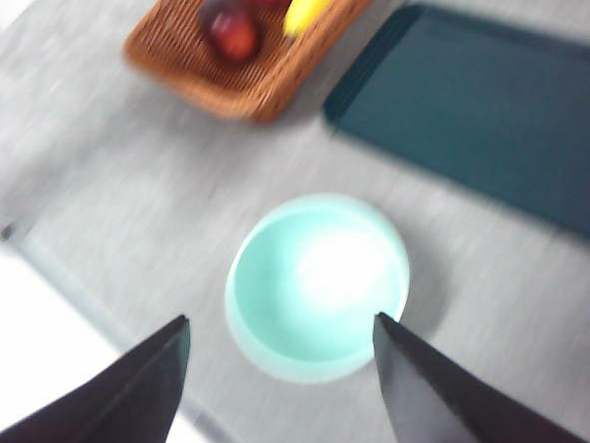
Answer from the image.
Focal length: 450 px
Say the move that gets the fingers lined up with the wicker basket @ column 166, row 45.
A. right by 11.9 cm, then down by 7.3 cm
B. right by 11.9 cm, then up by 7.3 cm
C. left by 11.9 cm, then down by 7.3 cm
D. left by 11.9 cm, then up by 7.3 cm
D
Figure out whether the teal bowl @ column 321, row 266 lies left or right of the hand.
A. right
B. left
A
Forward distance along the tool axis, fingertips to the wicker basket @ column 166, row 45?
A. 61.4 cm
B. 40.5 cm
B
How far does the TCP still need to travel forward to reach the level of the teal bowl @ column 321, row 266?
A. 21.1 cm
B. 37.0 cm
A
